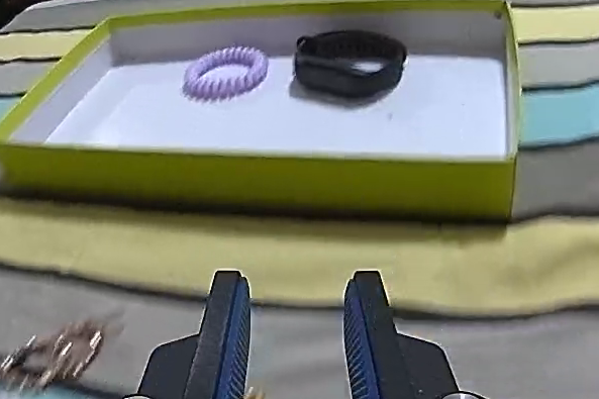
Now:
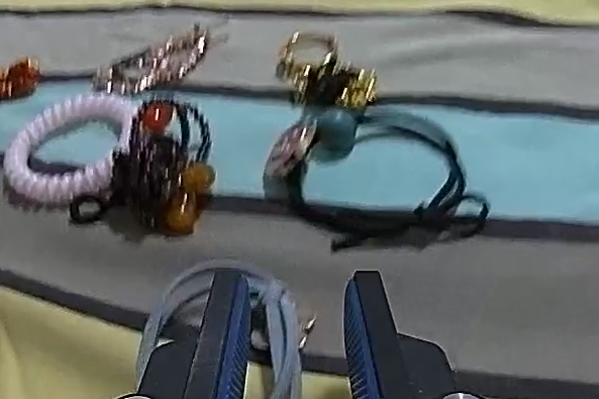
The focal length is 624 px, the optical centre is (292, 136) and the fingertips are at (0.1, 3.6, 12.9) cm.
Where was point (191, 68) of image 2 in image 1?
[86, 365]
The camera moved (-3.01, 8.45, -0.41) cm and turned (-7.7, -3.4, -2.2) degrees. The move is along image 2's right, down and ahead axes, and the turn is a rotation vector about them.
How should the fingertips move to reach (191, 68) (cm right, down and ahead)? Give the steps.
Same point in image 1: (86, 365)
Lens distortion: too large to triangulate
Depth ≈ 24.6 cm
Right of the camera = (x − centre x) × depth / focal length = (191 − 292) × 24.6 / 624 = -4.0 cm
Down from the camera = (y − centre y) × depth / focal length = (68 − 136) × 24.6 / 624 = -2.7 cm
From the fingertips = (right, down, depth) − fingertips = (-4.0, -2.7, 24.6) − (0.1, 3.6, 12.9) = (-4.1, -6.3, 11.7) cm
Between the fingers? no
